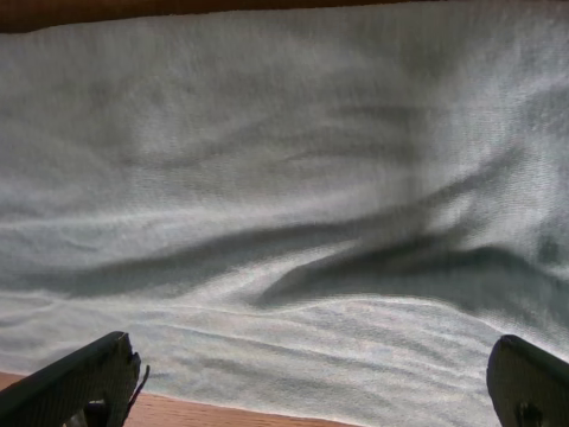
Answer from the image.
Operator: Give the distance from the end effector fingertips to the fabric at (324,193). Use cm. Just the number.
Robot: 6.0
